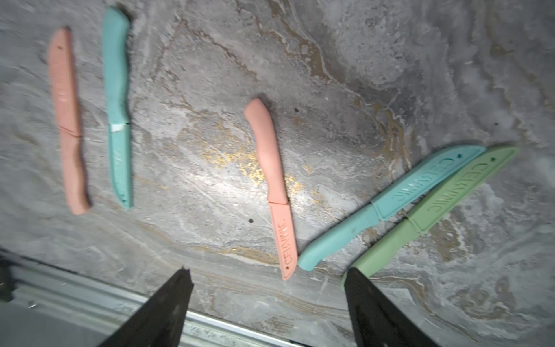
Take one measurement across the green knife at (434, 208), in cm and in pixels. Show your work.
True span: about 2.2 cm
Edge pixels: (425, 197), (442, 217)
Span in pixels = sqrt((442 - 425)^2 + (217 - 197)^2) = 26 px
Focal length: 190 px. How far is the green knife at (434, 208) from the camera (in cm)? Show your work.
Depth = focal length * true span / span in pixels = 190 * 2.2 / 26 = 16.1 cm
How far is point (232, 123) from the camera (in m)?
0.170
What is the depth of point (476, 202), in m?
0.160
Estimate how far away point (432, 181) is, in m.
0.157
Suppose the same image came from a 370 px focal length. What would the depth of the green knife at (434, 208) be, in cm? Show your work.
Depth = focal length * true span / span in pixels = 370 * 2.2 / 26 = 31.3 cm
